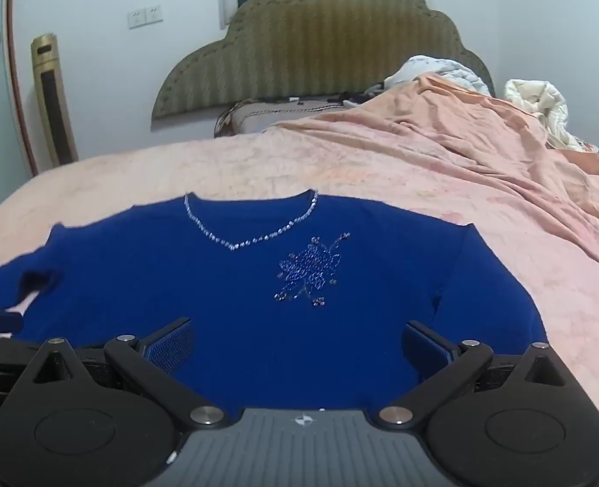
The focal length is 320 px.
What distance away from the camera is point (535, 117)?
55.8 cm

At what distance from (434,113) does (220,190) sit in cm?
52.2

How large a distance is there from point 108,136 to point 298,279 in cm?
151.2

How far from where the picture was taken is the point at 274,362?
217mm

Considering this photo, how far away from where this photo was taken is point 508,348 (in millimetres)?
198

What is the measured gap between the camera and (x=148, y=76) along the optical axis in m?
1.252

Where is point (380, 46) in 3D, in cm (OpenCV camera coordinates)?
(43.3, -105.8, 145.1)

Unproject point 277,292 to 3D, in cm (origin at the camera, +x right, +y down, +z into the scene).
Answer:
(-2.0, 4.3, 28.3)

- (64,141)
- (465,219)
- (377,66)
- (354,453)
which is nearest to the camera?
(354,453)

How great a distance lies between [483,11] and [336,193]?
2.165m

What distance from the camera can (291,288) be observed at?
11.22 inches

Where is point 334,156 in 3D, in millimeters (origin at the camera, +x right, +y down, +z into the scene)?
(66, -165, 591)

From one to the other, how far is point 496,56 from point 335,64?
1.290 m

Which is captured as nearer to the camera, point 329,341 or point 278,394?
point 278,394

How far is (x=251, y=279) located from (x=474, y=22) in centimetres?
226.3

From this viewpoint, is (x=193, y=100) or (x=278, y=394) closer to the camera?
(x=278, y=394)

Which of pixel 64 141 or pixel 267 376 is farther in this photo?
pixel 64 141

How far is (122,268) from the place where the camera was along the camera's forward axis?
1.016 ft

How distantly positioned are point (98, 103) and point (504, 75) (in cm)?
253.0

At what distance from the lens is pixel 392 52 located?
1.485m

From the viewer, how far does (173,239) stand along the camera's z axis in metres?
0.360

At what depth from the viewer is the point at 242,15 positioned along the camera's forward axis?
3.958ft

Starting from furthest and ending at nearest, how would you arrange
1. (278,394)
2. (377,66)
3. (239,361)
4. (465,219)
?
(377,66) > (465,219) > (239,361) > (278,394)
